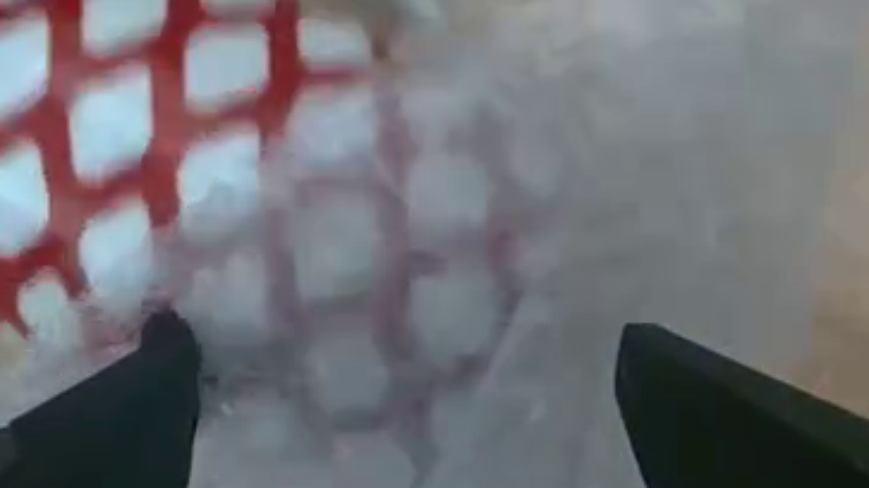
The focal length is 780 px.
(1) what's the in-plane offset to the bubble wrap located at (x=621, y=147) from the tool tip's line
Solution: right 5.2 cm and up 1.1 cm
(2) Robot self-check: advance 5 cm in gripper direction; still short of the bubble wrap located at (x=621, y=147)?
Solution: yes
